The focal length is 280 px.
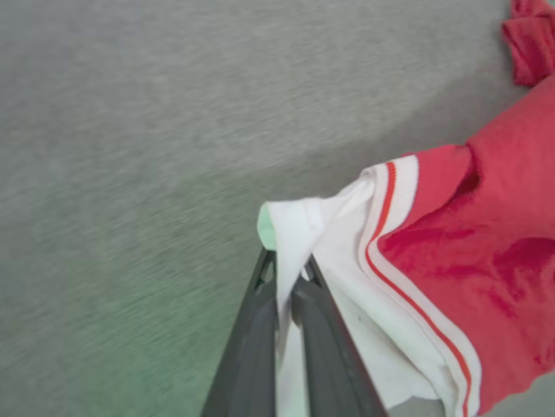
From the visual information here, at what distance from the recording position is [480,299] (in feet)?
0.547

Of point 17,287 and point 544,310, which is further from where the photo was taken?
point 544,310

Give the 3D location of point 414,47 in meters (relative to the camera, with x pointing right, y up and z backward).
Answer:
(0.093, 0.110, -0.187)

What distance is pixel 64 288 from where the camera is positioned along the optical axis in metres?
0.131

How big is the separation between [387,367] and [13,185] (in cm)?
20.5

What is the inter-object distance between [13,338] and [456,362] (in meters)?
0.217

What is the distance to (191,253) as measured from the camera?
14.2 cm

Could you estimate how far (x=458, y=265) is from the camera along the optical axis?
16.9 cm

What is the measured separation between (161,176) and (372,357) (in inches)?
5.58

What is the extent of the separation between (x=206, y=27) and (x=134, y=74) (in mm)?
49

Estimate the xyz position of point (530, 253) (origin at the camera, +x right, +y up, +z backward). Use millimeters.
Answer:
(168, -30, -181)

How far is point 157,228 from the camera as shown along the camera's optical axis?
0.463ft

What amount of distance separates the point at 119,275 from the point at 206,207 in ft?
0.165

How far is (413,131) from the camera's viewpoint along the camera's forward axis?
17.6cm

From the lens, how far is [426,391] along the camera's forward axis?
0.153m

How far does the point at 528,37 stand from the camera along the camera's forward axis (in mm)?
203

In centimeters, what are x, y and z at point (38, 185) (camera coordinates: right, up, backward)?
(-11.2, 1.1, -13.5)

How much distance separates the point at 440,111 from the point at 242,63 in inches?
5.15

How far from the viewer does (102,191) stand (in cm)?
13.9
